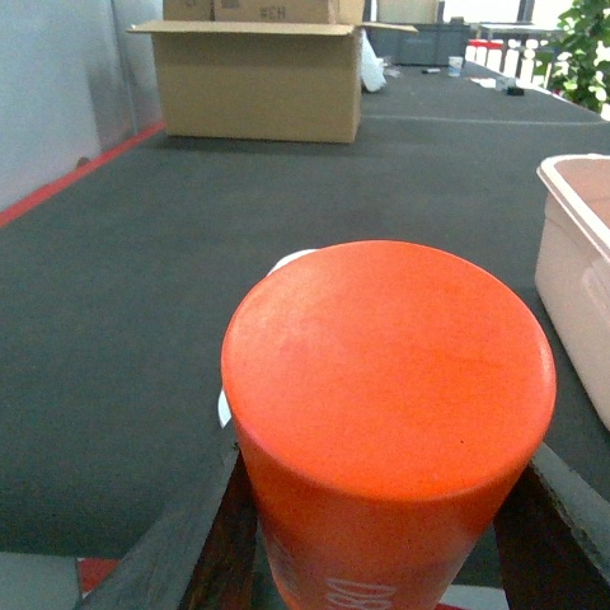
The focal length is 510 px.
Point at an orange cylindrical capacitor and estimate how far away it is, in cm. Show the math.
Location: (388, 383)
Edge pixels: (235, 425), (549, 425)
Size in pixels = 549 − 235 = 314 px
Real size ≈ 4.0 cm
Depth = focal length × real size / size in pixels = 510 × 4.0 / 314 = 6.5 cm
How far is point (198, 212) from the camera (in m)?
0.811
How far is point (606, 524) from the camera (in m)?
0.069
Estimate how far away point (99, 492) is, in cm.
36.3
